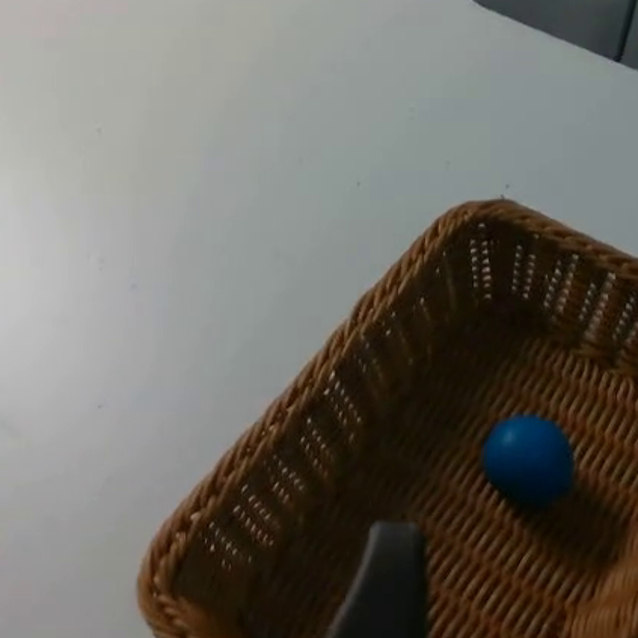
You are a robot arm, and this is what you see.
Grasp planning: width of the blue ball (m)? Maybe 0.044 m.
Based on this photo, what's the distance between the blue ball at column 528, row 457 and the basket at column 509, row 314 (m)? Somewhere around 0.125 m.
